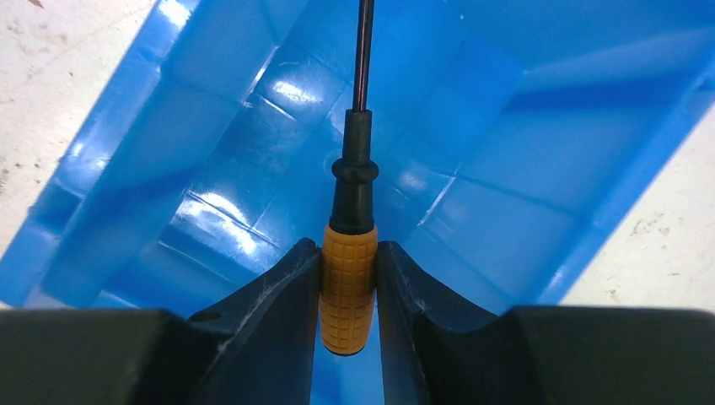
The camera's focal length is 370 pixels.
> The blue bin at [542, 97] — how far ahead of the fingertips along the approach axis? Tell me briefly.
8 cm.
> How far away from the viewer does the screwdriver sit? Tell me briefly.
Roughly 12 cm.
> In which lateral direction, left or right, does the blue bin sit relative to the gripper? Tell me briefly.
Right, as far as I can tell.
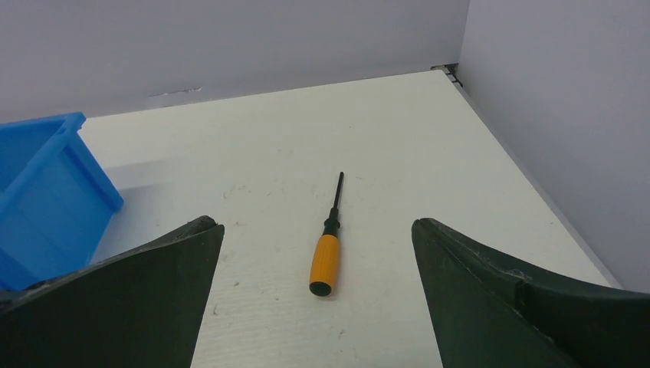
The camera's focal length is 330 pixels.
> The blue bin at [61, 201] — how far ahead of the fingertips along the approach axis? Tell me briefly.
10 cm.
> How far away from the viewer does the screwdriver sit? Tell me briefly.
Roughly 29 cm.
> In which lateral direction, left or right, does the blue bin sit relative to the gripper? Tell me briefly.
Left, as far as I can tell.
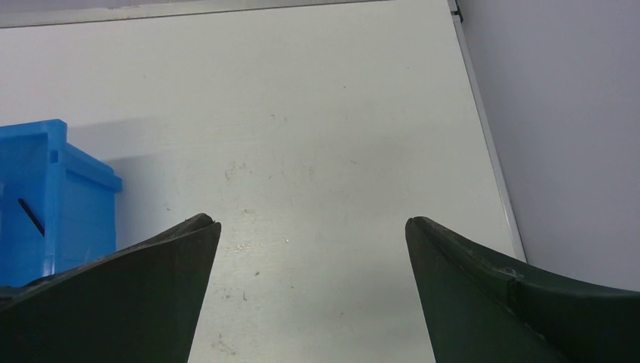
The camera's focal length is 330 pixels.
> The blue bin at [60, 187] — how far ahead of the fingertips along the approach axis? Tell me briefly.
10 cm.
> In which lateral direction, left or right, does the blue bin sit relative to the gripper? Tell me briefly.
Left, as far as I can tell.
